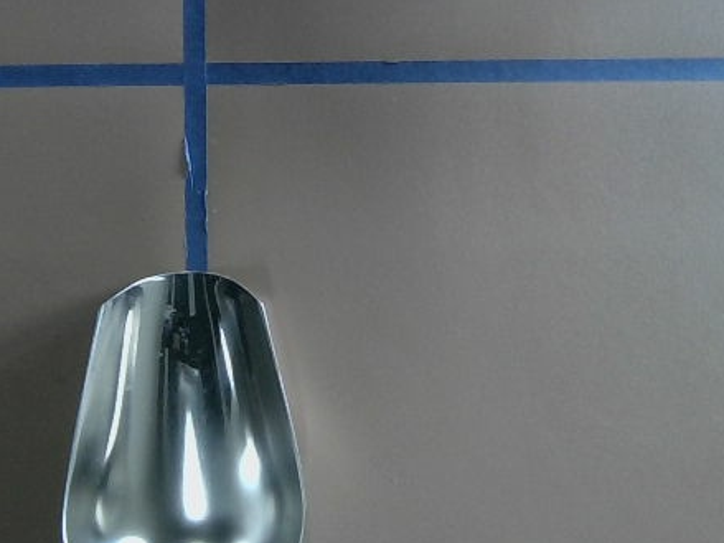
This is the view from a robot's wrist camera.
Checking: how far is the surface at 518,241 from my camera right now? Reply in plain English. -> It's 35.3 centimeters away.
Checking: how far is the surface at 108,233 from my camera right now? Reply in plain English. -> It's 33.8 centimeters away.
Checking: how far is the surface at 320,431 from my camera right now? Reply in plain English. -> It's 35.2 centimeters away.
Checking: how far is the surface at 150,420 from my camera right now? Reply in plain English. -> It's 32.1 centimeters away.
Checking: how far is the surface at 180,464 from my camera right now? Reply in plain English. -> It's 32.2 centimeters away.
